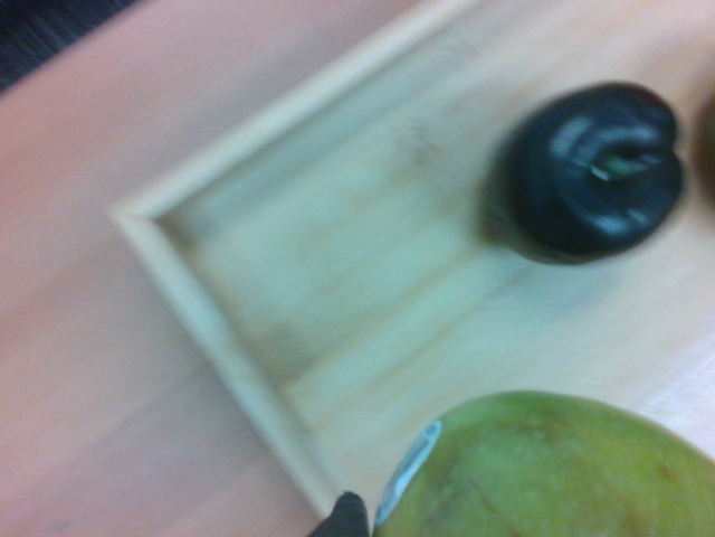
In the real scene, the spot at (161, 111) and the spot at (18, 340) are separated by 9.6 cm, point to point.
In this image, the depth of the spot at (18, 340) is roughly 24.2 cm.
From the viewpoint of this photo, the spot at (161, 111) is 24.8 cm away.
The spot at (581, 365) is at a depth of 25.3 cm.
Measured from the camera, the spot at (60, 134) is 24.5 cm away.
